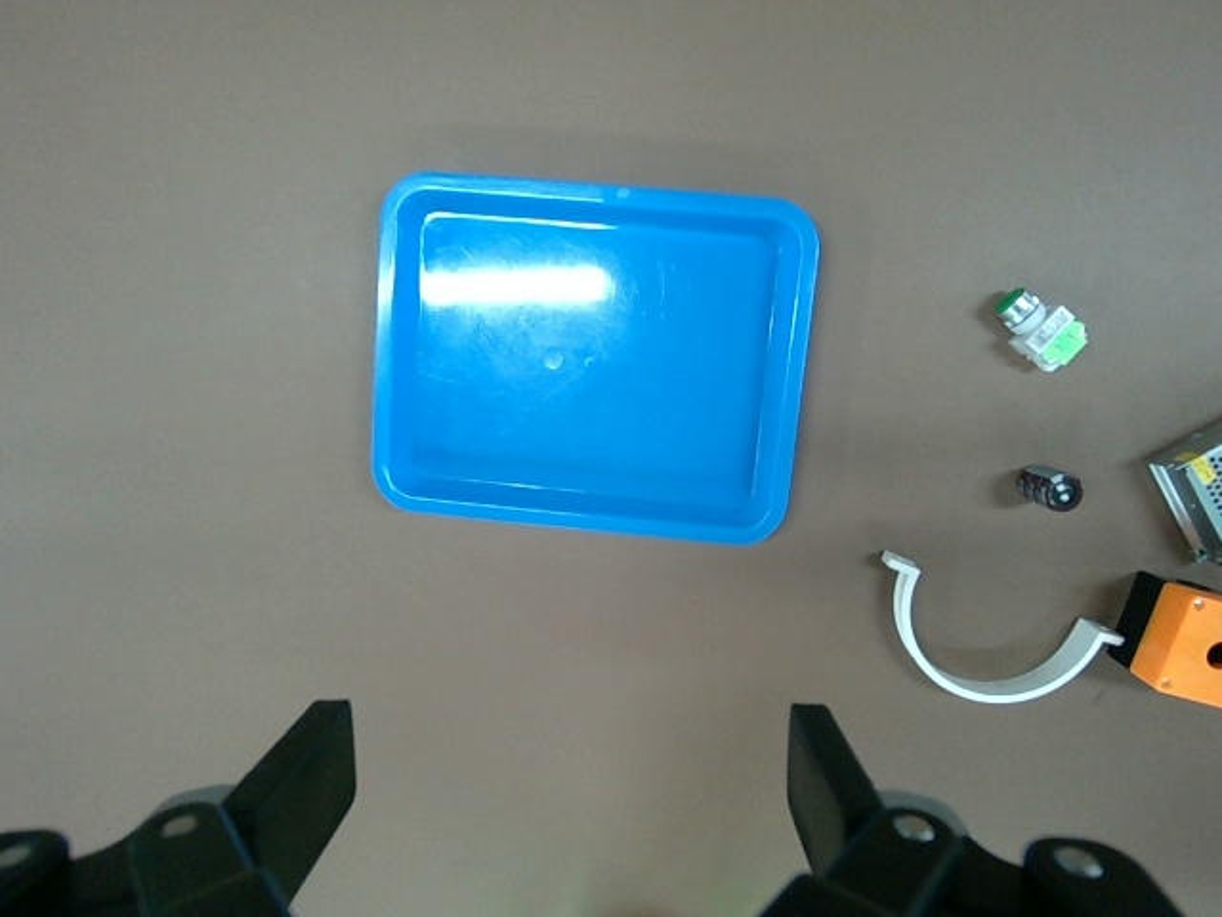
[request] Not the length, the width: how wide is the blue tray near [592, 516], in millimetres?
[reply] Around 334 millimetres, I'd say.
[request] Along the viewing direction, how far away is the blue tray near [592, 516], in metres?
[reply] The depth is 0.590 metres.
